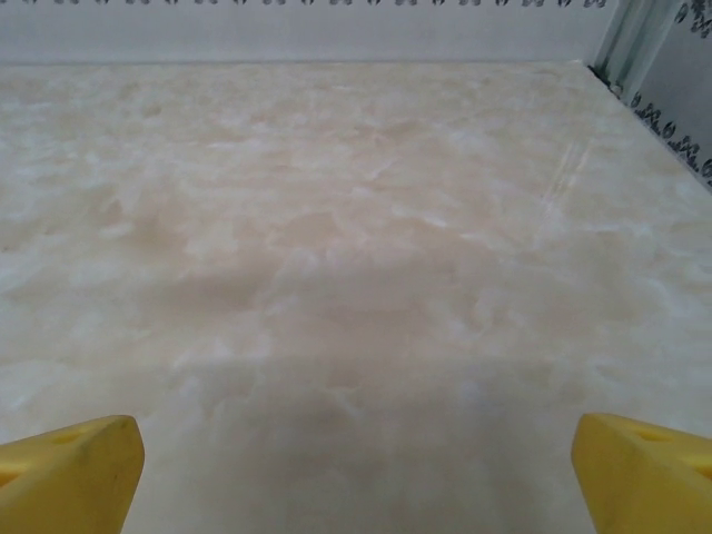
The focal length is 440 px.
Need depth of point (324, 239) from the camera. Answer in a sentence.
It's 9.3 inches away.
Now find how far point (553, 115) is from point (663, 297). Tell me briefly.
~7.1 inches
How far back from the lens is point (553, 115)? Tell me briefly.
13.3 inches from the camera.
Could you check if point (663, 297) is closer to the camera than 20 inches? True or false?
true
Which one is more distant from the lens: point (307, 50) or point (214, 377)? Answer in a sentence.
Point (307, 50) is further away.
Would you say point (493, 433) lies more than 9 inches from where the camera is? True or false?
false
